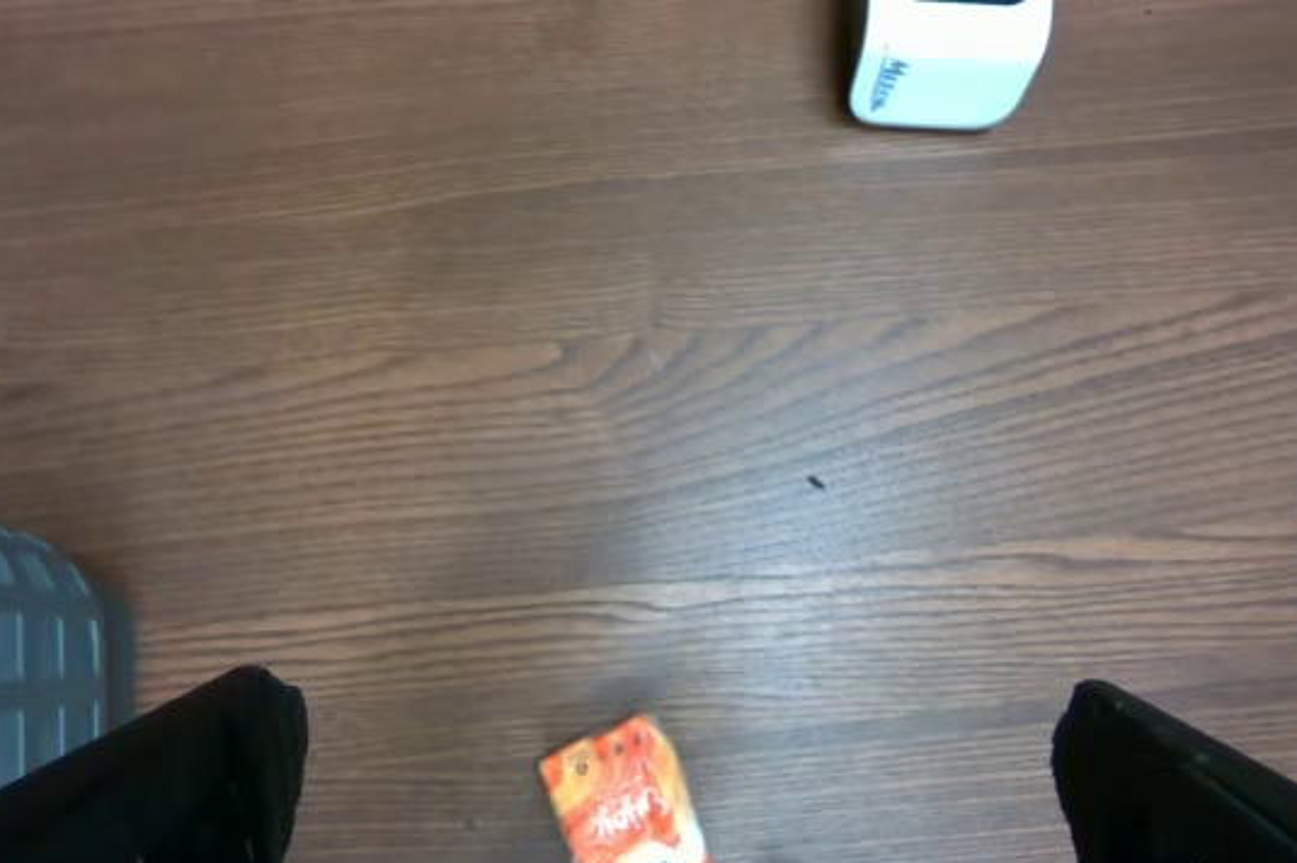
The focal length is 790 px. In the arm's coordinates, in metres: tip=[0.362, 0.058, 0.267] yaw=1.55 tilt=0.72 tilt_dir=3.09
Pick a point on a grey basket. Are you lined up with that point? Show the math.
Grey basket: pixel (13, 633)
Going straight down, the gripper lands at: (649, 667)
Error right in the picture ~ -0.214 m
Error up in the picture ~ 0.011 m
Picture right, in the arm's axes = (cos(yaw), sin(yaw)) = (cos(1.55), sin(1.55)) = (0.021, 1.000)
Picture up, in the arm's axes = (-sin(yaw), cos(yaw)) = (-1.000, 0.021)
Move = error right * picture right + error up * picture up = -0.214 * (0.021, 1.000) + 0.011 * (-1.000, 0.021) = (-0.015, -0.214) m
New position = tip + move = (0.362, 0.058) + (-0.015, -0.214) = (0.347, -0.156) m
Distance to move = sqrt((-0.015)**2 + (-0.214)**2) = 0.215 m
Lined up (within 0.02 m)? 0.215 >= 0.02, so no
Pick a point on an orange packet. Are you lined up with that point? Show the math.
Orange packet: pixel (614, 784)
Going straight down, the gripper lands at: (649, 667)
Error right in the picture ~ -0.013 m
Error up in the picture ~ -0.045 m
Picture right, in the arm's axes = (cos(yaw), sin(yaw)) = (cos(1.55), sin(1.55)) = (0.021, 1.000)
Picture up, in the arm's axes = (-sin(yaw), cos(yaw)) = (-1.000, 0.021)
Move = error right * picture right + error up * picture up = -0.013 * (0.021, 1.000) + (-0.045) * (-1.000, 0.021) = (0.045, -0.014) m
New position = tip + move = (0.362, 0.058) + (0.045, -0.014) = (0.407, 0.044) m
Distance to move = sqrt(0.045**2 + (-0.014)**2) = 0.047 m
Lined up (within 0.02 m)? 0.047 >= 0.02, so no
